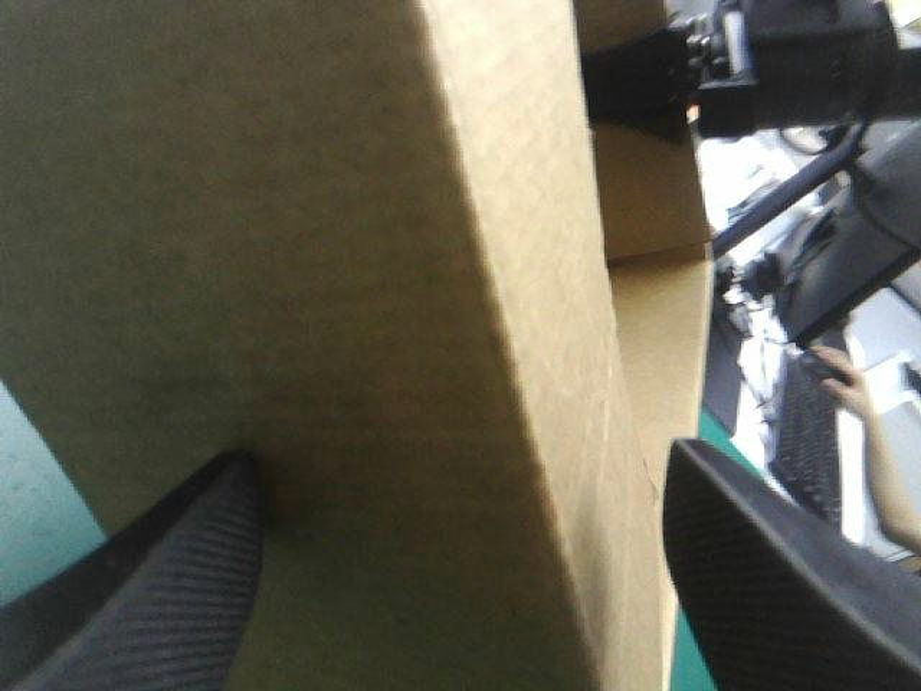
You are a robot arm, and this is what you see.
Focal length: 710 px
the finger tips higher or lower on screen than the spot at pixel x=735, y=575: Higher
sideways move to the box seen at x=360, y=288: Left: 0.6 inches
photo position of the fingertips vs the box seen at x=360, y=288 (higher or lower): Lower
